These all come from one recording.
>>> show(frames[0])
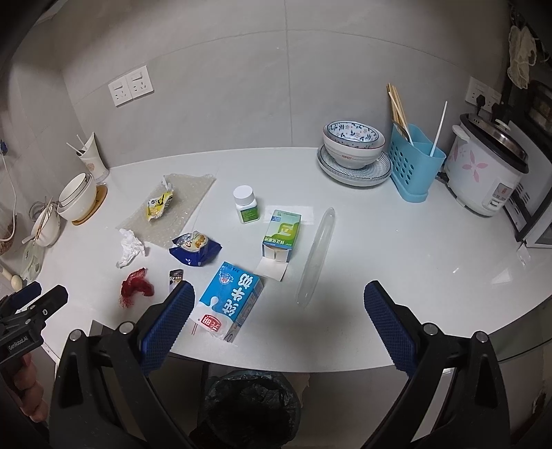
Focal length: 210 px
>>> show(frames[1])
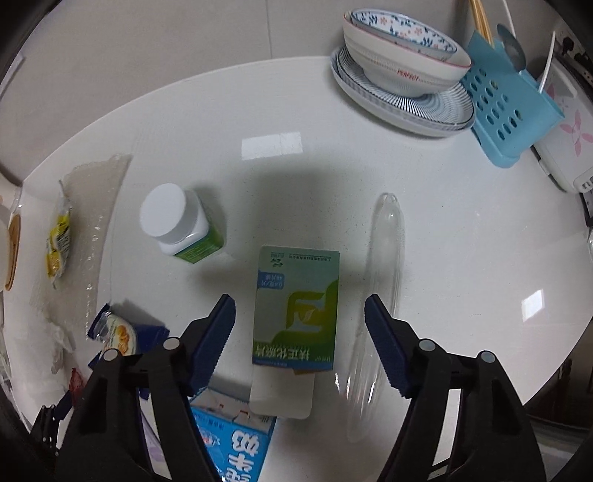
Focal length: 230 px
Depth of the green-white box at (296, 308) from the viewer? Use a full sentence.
The distance between the lens and the green-white box at (296, 308) is 12.5 centimetres.

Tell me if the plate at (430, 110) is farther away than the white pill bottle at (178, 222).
Yes.

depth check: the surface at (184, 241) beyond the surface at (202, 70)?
No.

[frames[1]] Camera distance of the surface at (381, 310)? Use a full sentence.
The z-distance from the camera to the surface at (381, 310) is 9.5 centimetres.

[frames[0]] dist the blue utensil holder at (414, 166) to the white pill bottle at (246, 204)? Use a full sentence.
The blue utensil holder at (414, 166) and the white pill bottle at (246, 204) sit about 35.5 centimetres from each other.

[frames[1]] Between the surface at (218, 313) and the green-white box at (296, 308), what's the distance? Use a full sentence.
As the crow flies, the surface at (218, 313) to the green-white box at (296, 308) is 4.7 centimetres.

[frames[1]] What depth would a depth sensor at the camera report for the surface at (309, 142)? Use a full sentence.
The distance from the camera to the surface at (309, 142) is 20.8 centimetres.

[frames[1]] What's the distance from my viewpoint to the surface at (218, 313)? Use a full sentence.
The range from the camera to the surface at (218, 313) is 9.3 centimetres.

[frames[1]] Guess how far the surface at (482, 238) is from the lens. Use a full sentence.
The surface at (482, 238) lies at roughly 18.3 centimetres from the camera.

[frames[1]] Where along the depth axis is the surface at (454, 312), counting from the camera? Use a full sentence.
In camera coordinates, the surface at (454, 312) has a depth of 16.5 centimetres.

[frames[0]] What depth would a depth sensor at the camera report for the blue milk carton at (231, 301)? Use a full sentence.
The blue milk carton at (231, 301) lies at roughly 27.7 centimetres from the camera.

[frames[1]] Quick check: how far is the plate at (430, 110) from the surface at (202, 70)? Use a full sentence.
Taking depth into account, the plate at (430, 110) and the surface at (202, 70) are 31.2 centimetres apart.

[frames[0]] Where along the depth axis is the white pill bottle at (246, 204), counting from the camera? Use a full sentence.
Measured from the camera, the white pill bottle at (246, 204) is 37.7 centimetres away.

